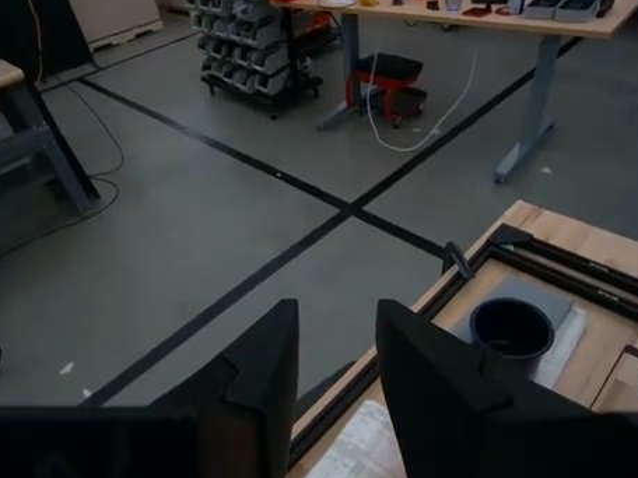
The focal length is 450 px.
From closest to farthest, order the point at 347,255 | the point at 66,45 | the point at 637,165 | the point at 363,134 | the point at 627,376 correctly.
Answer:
the point at 627,376 < the point at 347,255 < the point at 637,165 < the point at 363,134 < the point at 66,45

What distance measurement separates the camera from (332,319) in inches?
75.04

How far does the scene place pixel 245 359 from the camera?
72 mm

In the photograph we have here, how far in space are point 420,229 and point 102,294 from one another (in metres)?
1.601

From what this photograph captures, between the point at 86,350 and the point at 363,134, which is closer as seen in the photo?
the point at 86,350

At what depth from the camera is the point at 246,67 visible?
3510 millimetres

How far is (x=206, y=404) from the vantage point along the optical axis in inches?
2.31

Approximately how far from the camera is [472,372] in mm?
69

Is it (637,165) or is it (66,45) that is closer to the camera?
(637,165)

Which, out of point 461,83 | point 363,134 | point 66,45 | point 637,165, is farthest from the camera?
point 66,45

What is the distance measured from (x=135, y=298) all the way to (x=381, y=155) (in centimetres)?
169.5

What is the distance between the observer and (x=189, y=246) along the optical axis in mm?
2388

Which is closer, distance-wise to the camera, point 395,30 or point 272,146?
point 272,146

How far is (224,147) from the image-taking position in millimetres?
3189

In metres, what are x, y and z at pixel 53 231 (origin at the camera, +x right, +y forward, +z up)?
(-1.558, 2.593, 0.046)

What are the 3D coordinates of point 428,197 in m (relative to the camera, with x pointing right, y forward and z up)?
(0.596, 2.501, 0.225)

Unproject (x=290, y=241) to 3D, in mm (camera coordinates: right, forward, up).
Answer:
(-151, 2339, -11)

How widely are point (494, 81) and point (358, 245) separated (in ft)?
6.942

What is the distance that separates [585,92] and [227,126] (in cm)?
257.7

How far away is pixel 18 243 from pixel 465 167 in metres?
2.632

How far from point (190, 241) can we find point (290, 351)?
7.988ft

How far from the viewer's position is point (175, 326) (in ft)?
6.462

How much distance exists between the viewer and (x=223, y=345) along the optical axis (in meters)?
1.862
